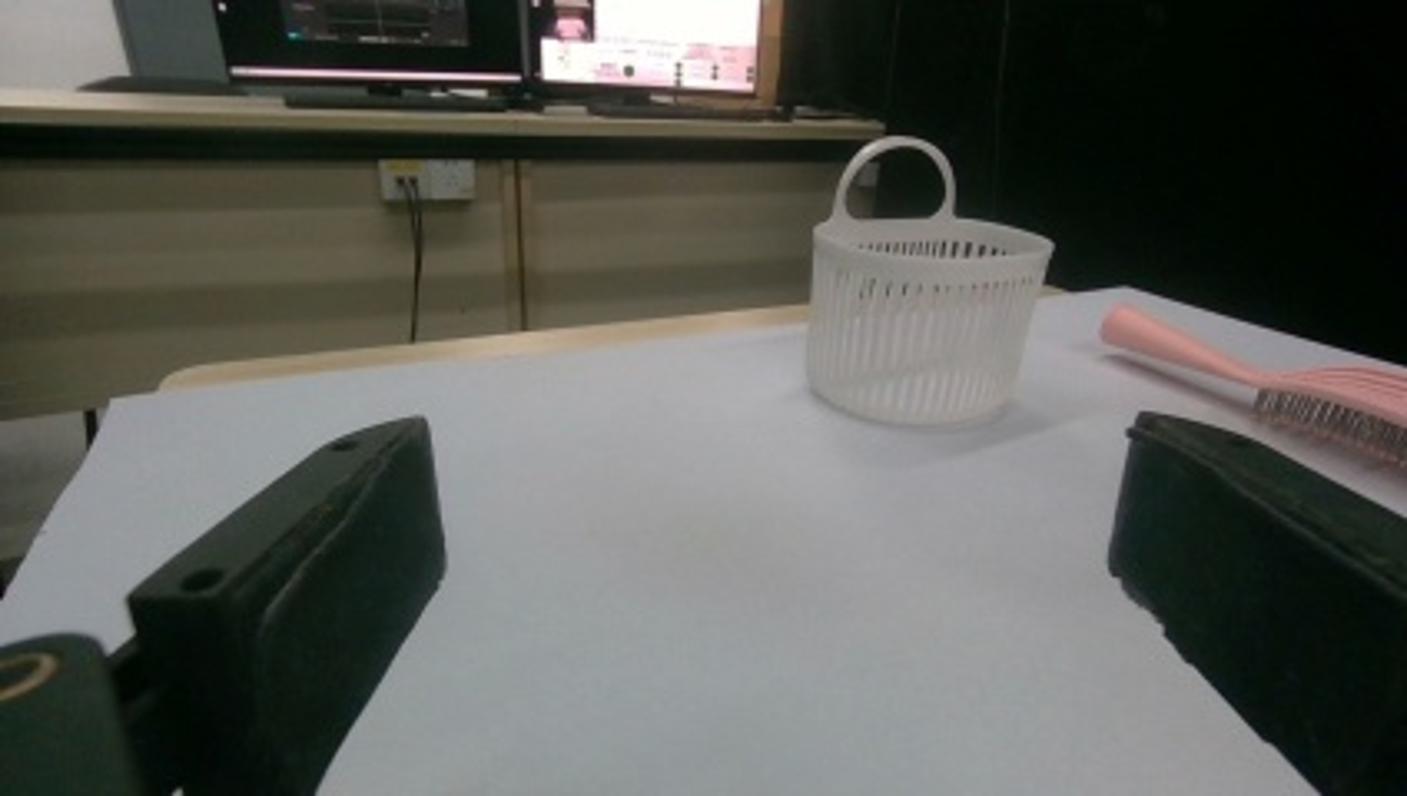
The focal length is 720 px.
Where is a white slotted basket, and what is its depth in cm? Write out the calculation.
Location: (924, 326)
Edge pixels: (814, 256), (1031, 318)
Span in pixels = √((1031 − 814)² + (318 − 256)²) = 226 px
Actual span ≈ 12.0 cm
Depth = focal length × actual span / span in pixels = 720 × 12.0 / 226 = 38.2 cm
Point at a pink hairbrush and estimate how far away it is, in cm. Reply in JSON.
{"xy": [1295, 389], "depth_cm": 40.4}
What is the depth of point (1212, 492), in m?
0.082
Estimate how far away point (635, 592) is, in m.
0.257
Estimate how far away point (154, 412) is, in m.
0.357
